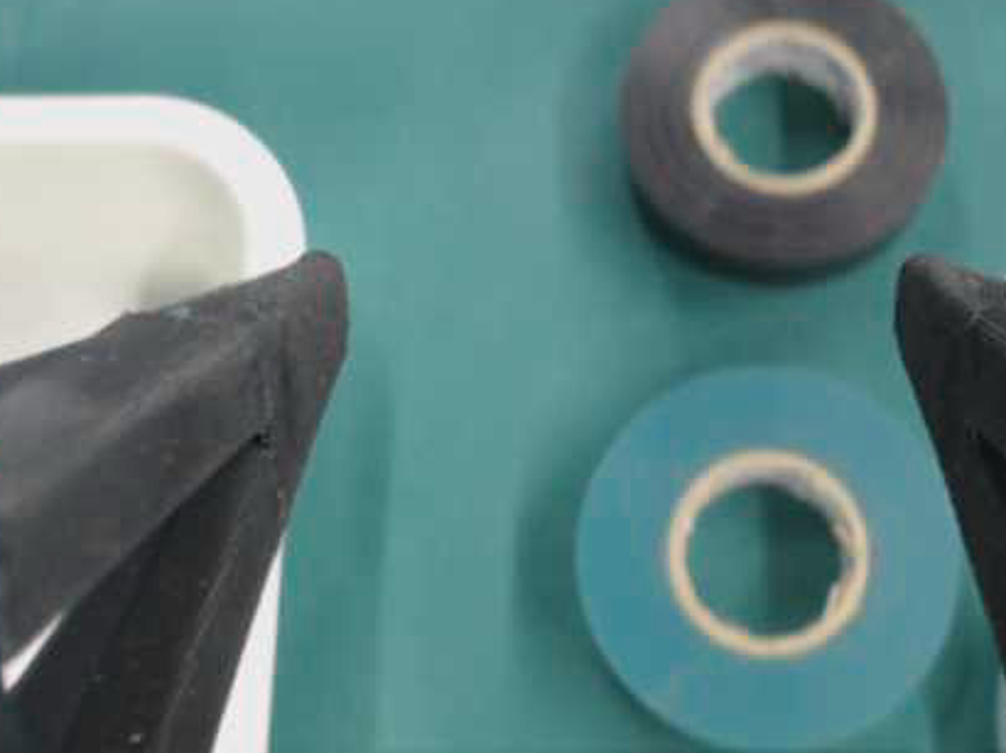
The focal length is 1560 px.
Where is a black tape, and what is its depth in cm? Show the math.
Pixel: (742, 15)
Edges: (622, 118), (945, 118)
Apparent size = 945 − 622 = 323 px
Physical size ≈ 6.6 cm
Distance = focal length × physical size / apparent size = 1560 × 6.6 / 323 = 31.9 cm
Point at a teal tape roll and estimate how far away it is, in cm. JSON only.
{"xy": [742, 690], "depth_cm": 28.5}
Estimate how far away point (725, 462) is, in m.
0.298
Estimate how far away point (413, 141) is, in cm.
33.9
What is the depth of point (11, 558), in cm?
9.1
